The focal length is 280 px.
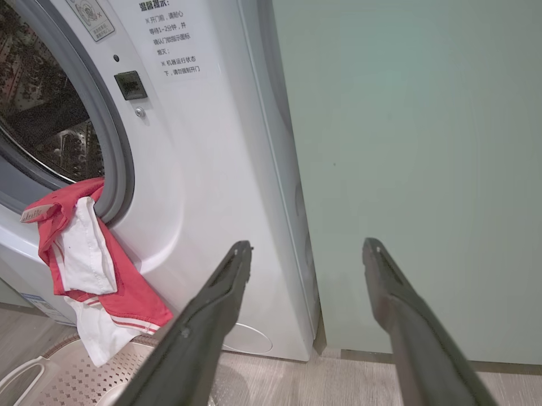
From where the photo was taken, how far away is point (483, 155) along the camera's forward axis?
0.18m

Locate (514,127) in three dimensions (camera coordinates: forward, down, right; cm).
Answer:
(16.8, -5.3, 16.8)

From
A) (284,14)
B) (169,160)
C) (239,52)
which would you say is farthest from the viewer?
(169,160)

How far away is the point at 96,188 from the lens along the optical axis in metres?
0.41

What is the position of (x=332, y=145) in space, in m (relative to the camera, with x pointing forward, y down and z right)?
(0.215, -0.045, 0.049)

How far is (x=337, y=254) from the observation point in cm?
28.8

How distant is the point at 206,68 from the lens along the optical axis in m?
0.20

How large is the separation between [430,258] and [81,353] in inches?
22.41

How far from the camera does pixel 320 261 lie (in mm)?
302

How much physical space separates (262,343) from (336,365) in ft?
0.48

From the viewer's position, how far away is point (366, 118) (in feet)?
0.64

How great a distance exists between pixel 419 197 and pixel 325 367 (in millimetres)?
404

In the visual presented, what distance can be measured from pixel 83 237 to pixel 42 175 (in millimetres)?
183

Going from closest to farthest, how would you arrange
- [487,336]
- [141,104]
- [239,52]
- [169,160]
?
[239,52], [141,104], [169,160], [487,336]

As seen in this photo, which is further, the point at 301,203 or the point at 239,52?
the point at 301,203

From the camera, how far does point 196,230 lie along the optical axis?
0.32 m

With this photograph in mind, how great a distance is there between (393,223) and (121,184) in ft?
0.98

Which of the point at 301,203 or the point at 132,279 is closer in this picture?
the point at 301,203

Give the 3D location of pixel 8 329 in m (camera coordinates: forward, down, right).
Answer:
(0.751, 0.326, -0.679)

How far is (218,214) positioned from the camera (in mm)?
292

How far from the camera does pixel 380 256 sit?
0.279ft

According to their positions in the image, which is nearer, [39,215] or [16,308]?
[39,215]

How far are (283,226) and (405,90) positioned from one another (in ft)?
0.57
